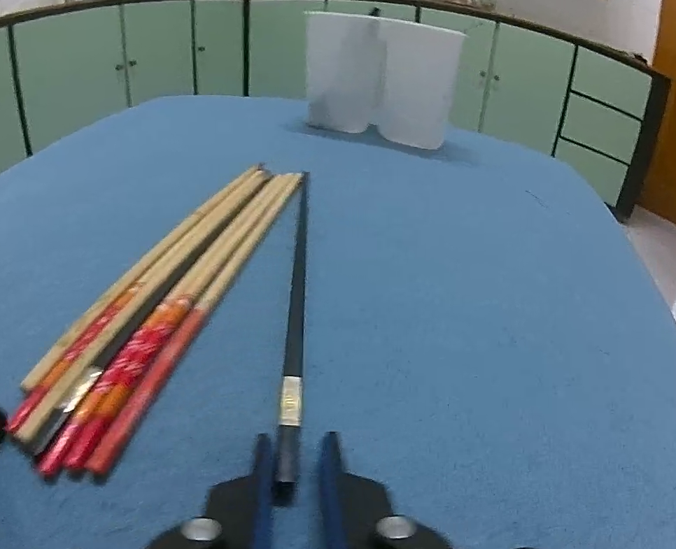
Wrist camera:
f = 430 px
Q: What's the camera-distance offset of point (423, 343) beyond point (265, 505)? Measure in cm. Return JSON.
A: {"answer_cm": 8.9}
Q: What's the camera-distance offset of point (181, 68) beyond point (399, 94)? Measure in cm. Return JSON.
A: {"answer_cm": 138.4}
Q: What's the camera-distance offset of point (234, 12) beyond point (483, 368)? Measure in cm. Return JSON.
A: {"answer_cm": 179.2}
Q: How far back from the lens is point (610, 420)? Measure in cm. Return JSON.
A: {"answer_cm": 14.6}
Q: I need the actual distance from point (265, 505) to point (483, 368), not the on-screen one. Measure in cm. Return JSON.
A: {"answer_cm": 11.0}
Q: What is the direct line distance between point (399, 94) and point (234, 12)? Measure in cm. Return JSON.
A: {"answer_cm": 209.5}
